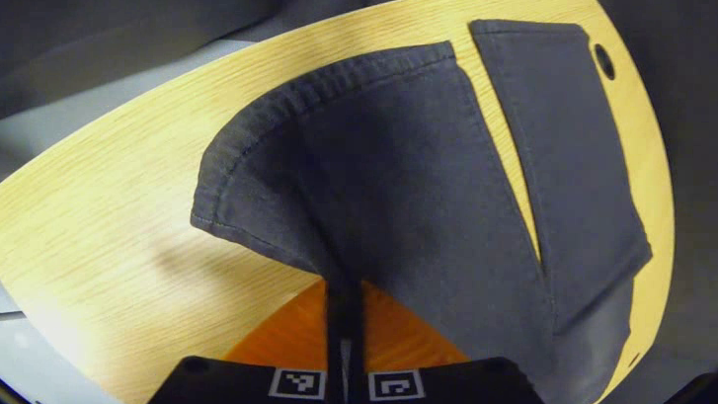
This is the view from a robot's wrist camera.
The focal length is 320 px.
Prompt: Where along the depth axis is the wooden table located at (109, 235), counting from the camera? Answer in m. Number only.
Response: 0.128

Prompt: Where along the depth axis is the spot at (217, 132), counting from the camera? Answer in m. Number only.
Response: 0.141

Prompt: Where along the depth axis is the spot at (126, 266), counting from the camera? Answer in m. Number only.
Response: 0.133

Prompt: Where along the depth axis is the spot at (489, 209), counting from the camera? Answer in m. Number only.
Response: 0.202

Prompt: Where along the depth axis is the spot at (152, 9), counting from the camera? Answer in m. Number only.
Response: 0.431

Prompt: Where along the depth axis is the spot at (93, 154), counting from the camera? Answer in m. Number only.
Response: 0.120

